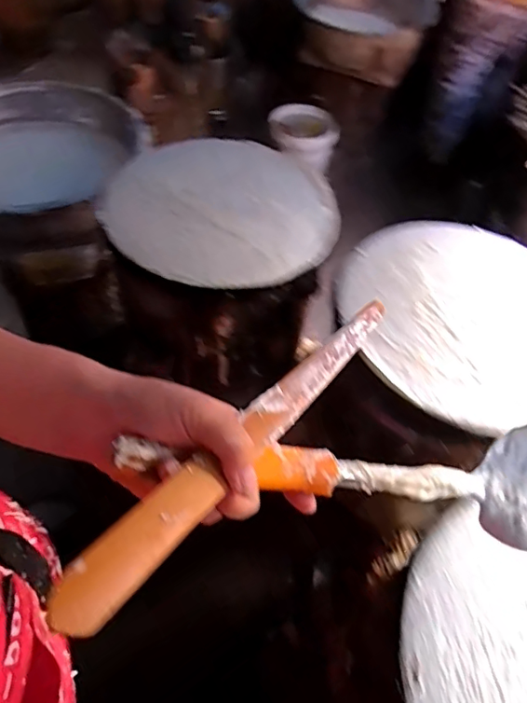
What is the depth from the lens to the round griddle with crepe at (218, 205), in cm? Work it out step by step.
Opposite edges: (96, 215), (340, 215)
Actual size parallel to the image plane ≈ 40.8 cm
Size in pixels = 340 - 96 = 244 px
Focal length ≈ 520 px
Distance = focal length * actual size / size in pixels = 520 * 40.8 / 244 = 87.0 cm
